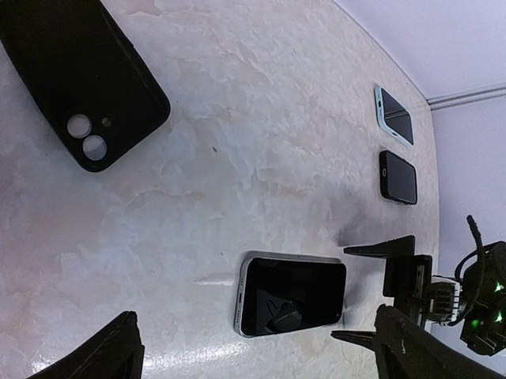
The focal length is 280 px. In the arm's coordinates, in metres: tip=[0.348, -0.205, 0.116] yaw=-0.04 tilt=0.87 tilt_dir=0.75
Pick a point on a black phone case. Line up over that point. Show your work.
Black phone case: pixel (77, 65)
Going straight down, the gripper lands at: (155, 280)
Gap right in the image ≈ -0.067 m
Gap up in the image ≈ 0.140 m
Image right, in the arm's axes = (cos(yaw), sin(yaw)) = (cos(-0.04), sin(-0.04)) = (0.999, -0.040)
Image up, in the arm's axes = (-sin(yaw), cos(yaw)) = (0.040, 0.999)
Move = gap right × image right + gap up × image up = -0.067 × (0.999, -0.040) + 0.140 × (0.040, 0.999) = (-0.061, 0.143) m
Goal = tip + move = (0.348, -0.205) + (-0.061, 0.143) = (0.287, -0.062) m
Length of the move = √((-0.061)² + 0.143²) = 0.155 m
Lined up to begin with (within 0.02 m)? 0.155 ≥ 0.02, so no
